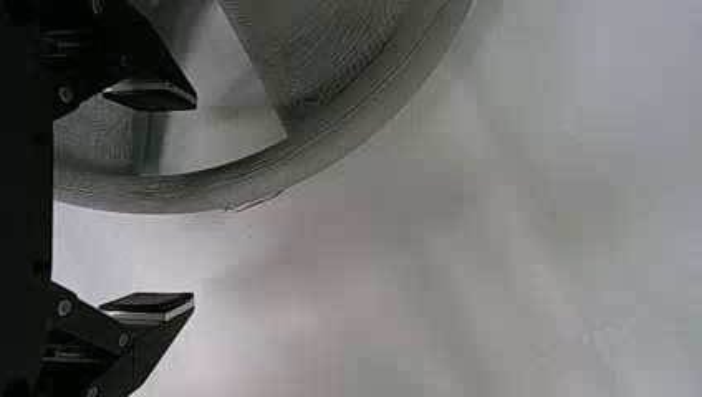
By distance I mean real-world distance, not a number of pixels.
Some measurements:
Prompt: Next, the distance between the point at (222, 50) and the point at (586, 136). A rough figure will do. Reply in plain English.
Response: Approximately 19 cm.

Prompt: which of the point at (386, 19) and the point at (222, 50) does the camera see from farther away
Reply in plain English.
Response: Probably the point at (222, 50).

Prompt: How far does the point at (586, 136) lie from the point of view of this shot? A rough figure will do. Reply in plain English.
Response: Looks like 17 cm.

